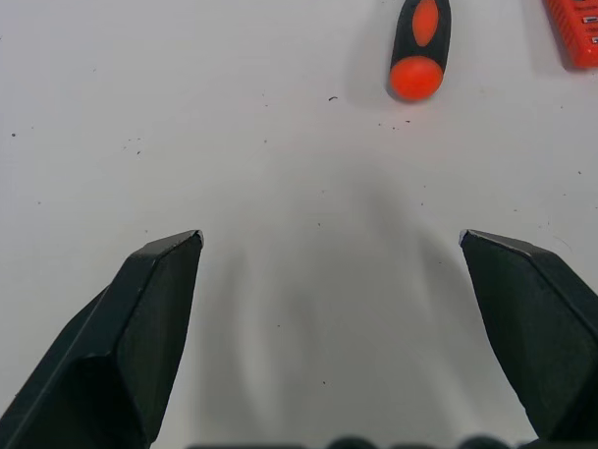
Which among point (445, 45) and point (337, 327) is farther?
point (445, 45)

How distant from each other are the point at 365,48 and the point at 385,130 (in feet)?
0.16

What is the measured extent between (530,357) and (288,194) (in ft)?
0.36

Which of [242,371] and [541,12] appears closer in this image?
[242,371]

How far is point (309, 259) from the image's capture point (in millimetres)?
150

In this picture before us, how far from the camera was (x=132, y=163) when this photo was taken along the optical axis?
0.18 meters

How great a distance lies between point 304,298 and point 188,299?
0.196ft

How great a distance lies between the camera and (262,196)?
0.16 metres

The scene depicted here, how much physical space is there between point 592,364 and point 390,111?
0.14 meters

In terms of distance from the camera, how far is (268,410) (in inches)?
5.16

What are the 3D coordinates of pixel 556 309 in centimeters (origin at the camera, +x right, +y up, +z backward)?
(4.5, -1.5, -6.7)

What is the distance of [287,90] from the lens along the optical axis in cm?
18.6

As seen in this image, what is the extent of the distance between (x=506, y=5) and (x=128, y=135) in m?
0.20

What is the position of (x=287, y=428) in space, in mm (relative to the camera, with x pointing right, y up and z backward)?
(-4, -68, -128)

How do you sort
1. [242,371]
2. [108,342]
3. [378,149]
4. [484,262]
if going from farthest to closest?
[378,149] > [242,371] > [484,262] > [108,342]

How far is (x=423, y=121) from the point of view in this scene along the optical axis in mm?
169

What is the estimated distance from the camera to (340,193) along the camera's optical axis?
160 millimetres

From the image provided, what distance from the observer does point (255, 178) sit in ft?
0.55

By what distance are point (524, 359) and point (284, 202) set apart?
0.11 m

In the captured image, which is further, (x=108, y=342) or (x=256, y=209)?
(x=256, y=209)

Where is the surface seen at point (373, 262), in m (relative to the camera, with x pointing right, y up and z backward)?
(0.028, -0.014, -0.146)

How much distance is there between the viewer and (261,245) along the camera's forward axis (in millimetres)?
155

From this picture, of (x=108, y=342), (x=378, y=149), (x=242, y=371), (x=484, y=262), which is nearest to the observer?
(x=108, y=342)
